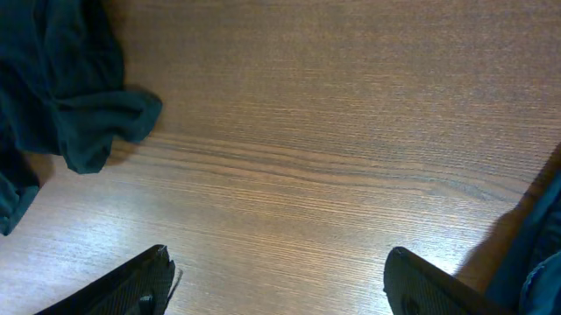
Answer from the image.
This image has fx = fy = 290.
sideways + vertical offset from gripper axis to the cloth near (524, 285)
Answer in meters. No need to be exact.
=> Go 0.19 m right and 0.11 m down.
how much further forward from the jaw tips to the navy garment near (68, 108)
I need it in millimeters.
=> Estimated 230 mm.
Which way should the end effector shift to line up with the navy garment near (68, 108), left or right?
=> Pretty sure it's left.
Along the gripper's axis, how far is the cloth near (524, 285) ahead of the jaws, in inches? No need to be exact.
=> About 3 in, forward only.
